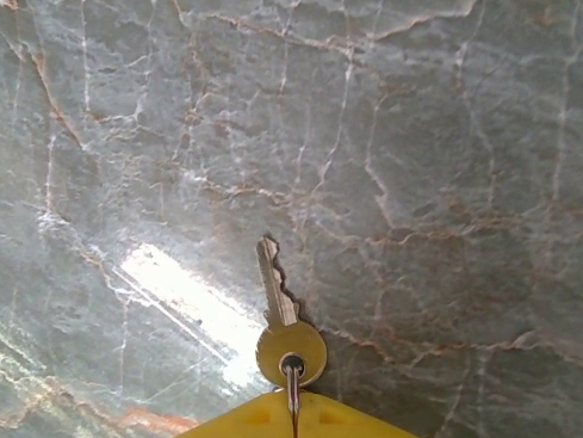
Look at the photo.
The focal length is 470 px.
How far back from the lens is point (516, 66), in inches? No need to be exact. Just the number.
3
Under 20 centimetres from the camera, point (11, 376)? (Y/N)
Y.
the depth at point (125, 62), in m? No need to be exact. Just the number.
0.10
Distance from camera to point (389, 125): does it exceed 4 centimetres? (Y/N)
Y.
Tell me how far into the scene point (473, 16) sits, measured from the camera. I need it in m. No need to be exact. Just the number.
0.08
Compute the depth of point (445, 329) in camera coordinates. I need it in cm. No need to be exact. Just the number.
8
